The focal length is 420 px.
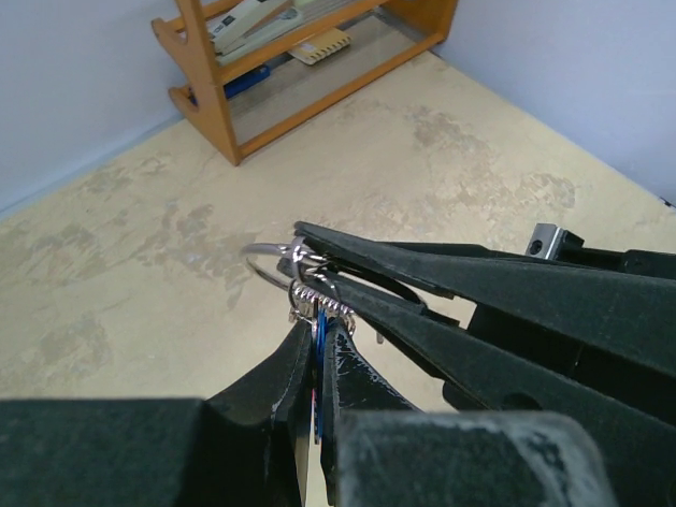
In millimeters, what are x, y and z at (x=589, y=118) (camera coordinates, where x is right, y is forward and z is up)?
(413, 674, 222)

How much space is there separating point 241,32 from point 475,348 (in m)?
0.546

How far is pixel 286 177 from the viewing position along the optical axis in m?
0.641

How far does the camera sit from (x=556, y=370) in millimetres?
105

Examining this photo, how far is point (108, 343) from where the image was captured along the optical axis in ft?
1.695

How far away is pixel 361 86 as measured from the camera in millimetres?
734

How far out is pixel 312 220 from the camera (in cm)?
60.1

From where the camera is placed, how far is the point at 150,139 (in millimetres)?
684

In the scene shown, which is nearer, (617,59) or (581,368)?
(581,368)

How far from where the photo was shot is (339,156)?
26.02 inches

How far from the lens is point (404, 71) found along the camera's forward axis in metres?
0.759

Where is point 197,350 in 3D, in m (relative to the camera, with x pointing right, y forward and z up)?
(-0.172, 0.511, -0.119)

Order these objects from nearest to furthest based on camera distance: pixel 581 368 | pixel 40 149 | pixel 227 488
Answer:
pixel 227 488 → pixel 581 368 → pixel 40 149

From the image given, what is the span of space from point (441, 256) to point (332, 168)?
55.3 cm

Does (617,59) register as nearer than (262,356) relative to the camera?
No

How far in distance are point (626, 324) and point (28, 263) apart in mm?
686

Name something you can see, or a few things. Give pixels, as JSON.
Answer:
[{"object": "thin silver keyring", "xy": [267, 256]}, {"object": "blue-headed key", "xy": [316, 365]}]

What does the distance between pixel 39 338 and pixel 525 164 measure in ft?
2.363
